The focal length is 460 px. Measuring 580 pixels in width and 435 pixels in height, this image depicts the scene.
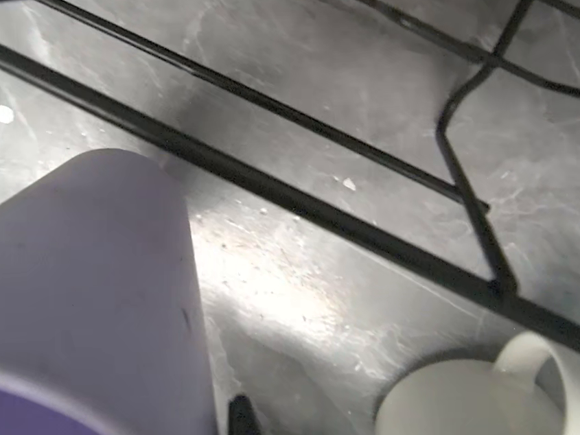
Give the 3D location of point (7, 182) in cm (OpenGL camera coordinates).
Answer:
(-15.0, 1.7, -22.4)

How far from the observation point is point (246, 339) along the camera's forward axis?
0.244 meters

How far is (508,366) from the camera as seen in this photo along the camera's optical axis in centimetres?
21.9

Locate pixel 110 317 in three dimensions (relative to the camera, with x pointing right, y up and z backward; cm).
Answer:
(-3.0, -1.5, -7.5)

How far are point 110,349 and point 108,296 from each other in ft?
0.041

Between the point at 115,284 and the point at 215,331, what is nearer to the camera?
the point at 115,284

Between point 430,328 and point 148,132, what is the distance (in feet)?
0.593

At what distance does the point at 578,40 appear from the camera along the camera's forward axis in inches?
7.64

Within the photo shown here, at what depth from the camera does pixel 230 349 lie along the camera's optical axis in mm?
246

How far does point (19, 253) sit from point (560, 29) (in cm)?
20.5

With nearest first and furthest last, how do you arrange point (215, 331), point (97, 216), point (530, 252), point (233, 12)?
point (97, 216)
point (233, 12)
point (530, 252)
point (215, 331)

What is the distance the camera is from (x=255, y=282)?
0.767 ft

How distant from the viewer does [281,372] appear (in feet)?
0.814

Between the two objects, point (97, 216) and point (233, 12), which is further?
point (233, 12)

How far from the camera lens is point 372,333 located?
23.9 cm

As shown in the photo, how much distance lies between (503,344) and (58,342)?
21.7 cm

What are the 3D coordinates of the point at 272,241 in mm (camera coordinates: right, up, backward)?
(-9, -10, -227)

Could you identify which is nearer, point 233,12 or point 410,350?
point 233,12

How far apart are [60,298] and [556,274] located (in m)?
0.213

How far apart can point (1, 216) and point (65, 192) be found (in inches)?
0.82

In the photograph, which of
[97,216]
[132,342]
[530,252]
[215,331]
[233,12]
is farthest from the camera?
[215,331]

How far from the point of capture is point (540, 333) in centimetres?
10.6

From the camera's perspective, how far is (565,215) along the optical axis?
0.710ft
